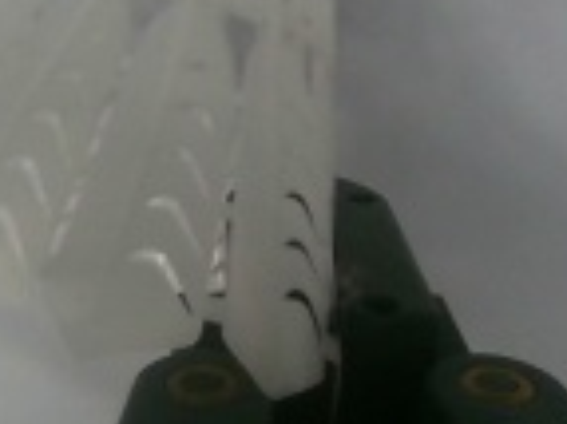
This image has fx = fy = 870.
viewer distance to the point at 1,382 - 12.7 centimeters.
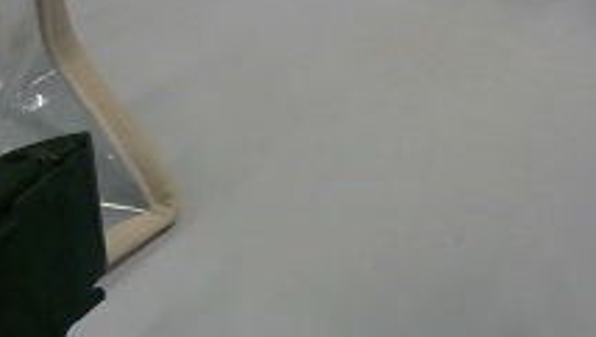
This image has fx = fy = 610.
viewer distance to the point at 494,182 - 22.3 centimeters.
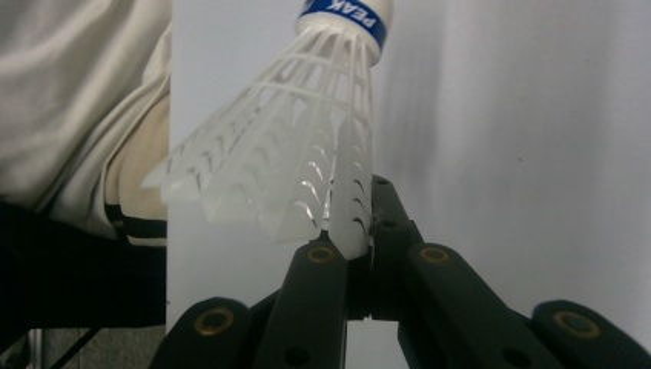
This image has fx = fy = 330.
viewer distance to the point at 403,186 - 17.3 centimeters.
